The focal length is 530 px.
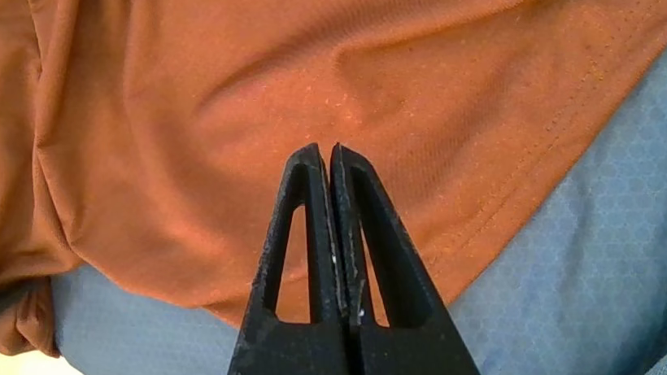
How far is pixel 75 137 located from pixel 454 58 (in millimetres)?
221

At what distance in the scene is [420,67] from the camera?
25.0 centimetres

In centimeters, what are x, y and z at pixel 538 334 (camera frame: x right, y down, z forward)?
(9.7, 7.0, 26.4)

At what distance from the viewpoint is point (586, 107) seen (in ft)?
0.783

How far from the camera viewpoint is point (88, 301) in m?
0.356

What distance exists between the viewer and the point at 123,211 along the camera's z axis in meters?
0.302

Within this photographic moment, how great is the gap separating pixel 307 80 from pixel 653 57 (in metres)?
0.152

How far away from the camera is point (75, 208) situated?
11.94 inches

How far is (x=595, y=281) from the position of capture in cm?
25.6

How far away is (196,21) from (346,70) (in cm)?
9.1

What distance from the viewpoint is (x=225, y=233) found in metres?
0.281

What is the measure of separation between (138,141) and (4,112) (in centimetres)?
8.8

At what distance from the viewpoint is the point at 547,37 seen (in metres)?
0.237

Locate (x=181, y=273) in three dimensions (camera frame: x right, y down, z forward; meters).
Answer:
(-0.085, 0.048, 0.286)

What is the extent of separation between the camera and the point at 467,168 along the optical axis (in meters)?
0.252

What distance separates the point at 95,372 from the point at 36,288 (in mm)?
76

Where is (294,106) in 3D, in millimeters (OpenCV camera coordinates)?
(-21, -42, 271)

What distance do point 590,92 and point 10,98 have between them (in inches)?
12.30
